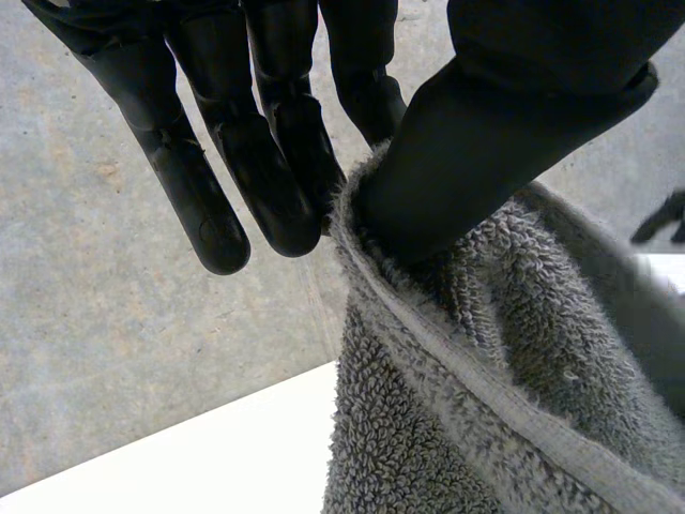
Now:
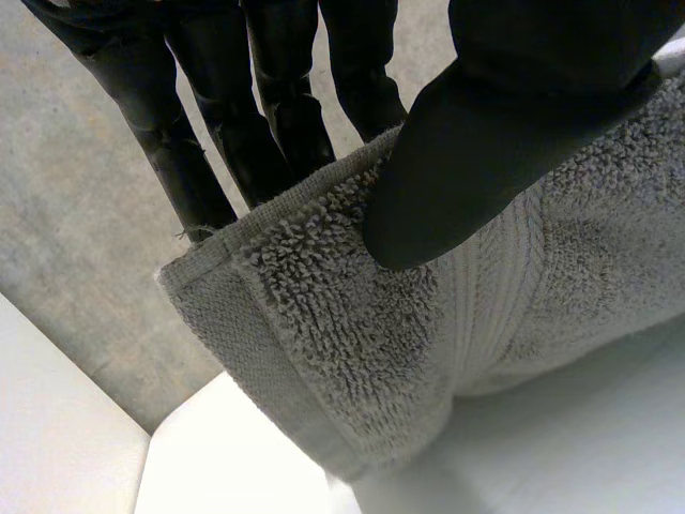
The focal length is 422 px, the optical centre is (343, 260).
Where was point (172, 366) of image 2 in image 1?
[33, 438]
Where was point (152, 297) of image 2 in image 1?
[44, 350]
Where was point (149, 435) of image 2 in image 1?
out of view
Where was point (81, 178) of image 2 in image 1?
[22, 204]
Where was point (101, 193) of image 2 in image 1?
[36, 225]
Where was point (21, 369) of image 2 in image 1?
out of view
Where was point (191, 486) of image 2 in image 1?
out of view
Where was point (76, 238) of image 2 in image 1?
out of view
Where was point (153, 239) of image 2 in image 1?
[73, 288]
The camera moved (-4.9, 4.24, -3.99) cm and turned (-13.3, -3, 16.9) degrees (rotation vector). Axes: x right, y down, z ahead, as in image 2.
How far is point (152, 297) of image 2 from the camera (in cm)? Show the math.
Same point in image 1: (44, 350)
Lens distortion: small
Corrected for the turn = (44, 350) rotated by (13.3, 3, -16.9) degrees = (109, 324)
Parallax in x = 109 − 152 = -43 px
Pixels from centre = 109 − 343 = -234 px
Depth = (focal length × move right − pixels from centre × move ahead) / parallax = (422 × (-4.9) − (-234) × (-3.99)) / (-43) = (-2067.8 − 933.66) / (-43) = -3001.46 / (-43) = 69.8 cm
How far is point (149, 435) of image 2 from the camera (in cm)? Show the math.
Same point in image 1: out of view, so can't triangulate
Estimated depth ≈ 69.9 cm
